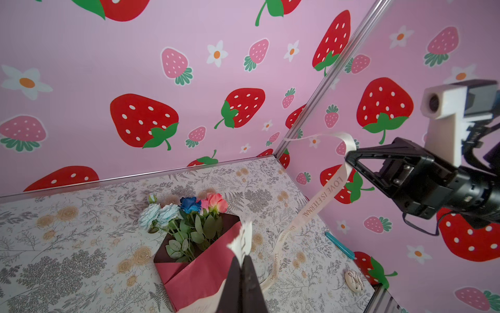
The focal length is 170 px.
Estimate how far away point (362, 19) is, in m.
0.645
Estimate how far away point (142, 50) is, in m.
0.386
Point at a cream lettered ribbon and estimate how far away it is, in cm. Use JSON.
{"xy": [334, 186], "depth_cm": 27.3}
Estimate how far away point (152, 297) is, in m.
0.423
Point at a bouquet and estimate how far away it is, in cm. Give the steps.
Pixel: (191, 222)
Edges: (142, 228), (222, 227)
Apparent size = √((222 − 142)² + (228 − 227)²) = 80 px
Physical size ≈ 23.3 cm
Distance from the camera = focal length × physical size ÷ apparent size = 170 × 23.3 ÷ 80 = 49.5 cm
